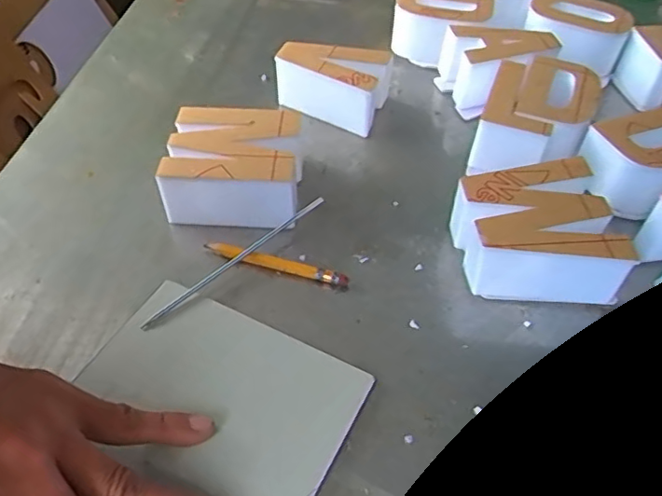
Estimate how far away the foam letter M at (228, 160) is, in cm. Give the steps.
Edge pixels: (156, 169), (302, 168)
Real size across the line of sight ≈ 9.7 cm
Size in pixels = √((302 - 156)² + (169 - 168)²) = 146 px
Focal length ≈ 580 px
Depth = focal length × real size / size in pixels = 580 × 9.7 / 146 = 38.5 cm
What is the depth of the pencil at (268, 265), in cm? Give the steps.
Edge pixels: (204, 245), (348, 282)
Real size across the line of sight ≈ 9.1 cm
Size in pixels = √((348 - 204)² + (282 - 245)²) = 149 px
Depth = focal length × real size / size in pixels = 580 × 9.1 / 149 = 35.4 cm
